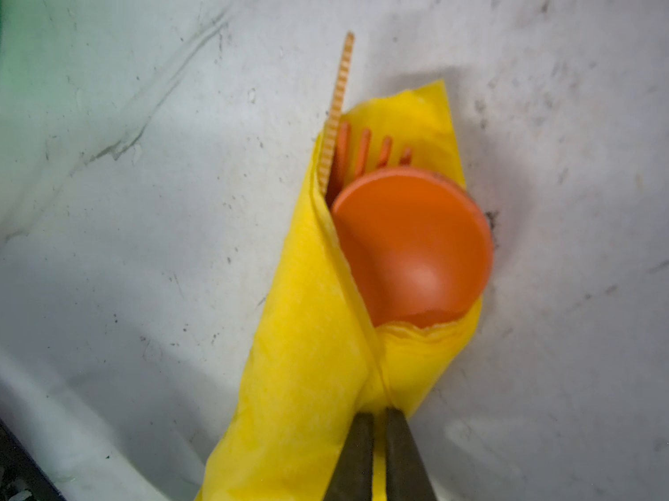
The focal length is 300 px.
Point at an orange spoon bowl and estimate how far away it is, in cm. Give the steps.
Pixel: (412, 225)
Opposite edges: (387, 167), (449, 321)
Span in pixels = √((449 − 387)² + (321 − 167)²) = 166 px
Actual span ≈ 4.0 cm
Depth = focal length × actual span / span in pixels = 300 × 4.0 / 166 = 7.2 cm
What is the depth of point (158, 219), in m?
0.138
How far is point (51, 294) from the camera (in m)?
0.202
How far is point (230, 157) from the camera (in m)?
0.112
